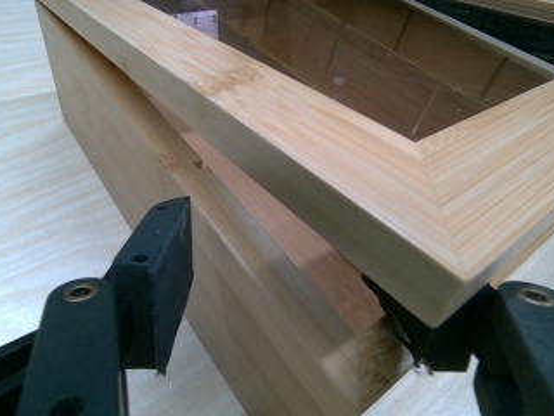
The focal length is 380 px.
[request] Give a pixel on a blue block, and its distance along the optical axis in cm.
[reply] No blue block in this image.
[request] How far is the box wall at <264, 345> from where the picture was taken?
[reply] 9.3cm.
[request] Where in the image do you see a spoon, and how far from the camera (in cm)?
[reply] No spoon visible.
